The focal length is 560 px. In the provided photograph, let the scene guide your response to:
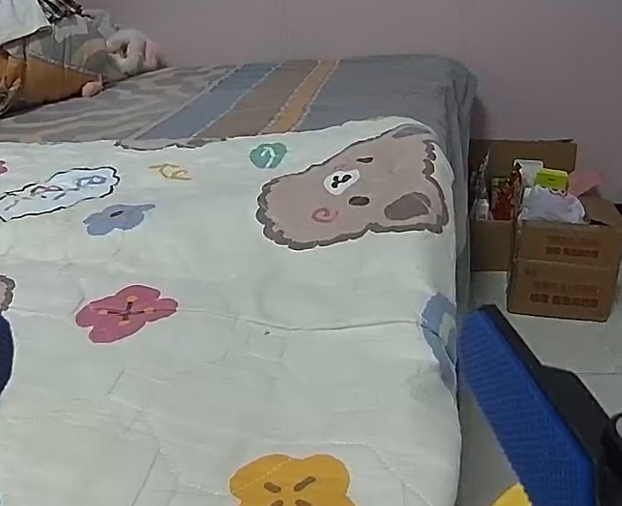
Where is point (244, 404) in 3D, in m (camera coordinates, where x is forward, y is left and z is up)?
(0.329, 0.038, -0.093)

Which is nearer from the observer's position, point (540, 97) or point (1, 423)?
point (1, 423)

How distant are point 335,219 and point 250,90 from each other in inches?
38.41

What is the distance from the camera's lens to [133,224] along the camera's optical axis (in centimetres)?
53.2

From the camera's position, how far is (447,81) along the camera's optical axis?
4.341 ft

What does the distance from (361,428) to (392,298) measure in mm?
118

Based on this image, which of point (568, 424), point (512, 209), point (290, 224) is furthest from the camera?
point (512, 209)

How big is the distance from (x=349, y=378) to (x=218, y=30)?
170.7cm

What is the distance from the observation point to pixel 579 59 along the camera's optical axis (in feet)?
5.067

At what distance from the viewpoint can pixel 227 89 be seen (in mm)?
1436

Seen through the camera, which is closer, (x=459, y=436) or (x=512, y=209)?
(x=459, y=436)

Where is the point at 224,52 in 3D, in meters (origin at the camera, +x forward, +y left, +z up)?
(1.820, 0.294, 0.693)

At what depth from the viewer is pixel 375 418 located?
1.011ft

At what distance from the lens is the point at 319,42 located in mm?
1731

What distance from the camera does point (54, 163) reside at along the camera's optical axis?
2.555 feet

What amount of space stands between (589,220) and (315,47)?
1.027 meters

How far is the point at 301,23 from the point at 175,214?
53.89 inches

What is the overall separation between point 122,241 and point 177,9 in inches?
60.91

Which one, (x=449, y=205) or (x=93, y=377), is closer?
(x=93, y=377)

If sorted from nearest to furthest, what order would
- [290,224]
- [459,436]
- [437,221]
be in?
[459,436] < [437,221] < [290,224]

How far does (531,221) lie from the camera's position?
4.183ft

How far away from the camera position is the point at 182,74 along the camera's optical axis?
173.3cm

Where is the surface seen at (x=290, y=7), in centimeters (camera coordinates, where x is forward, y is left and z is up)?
(169.5, 5.5, 79.8)
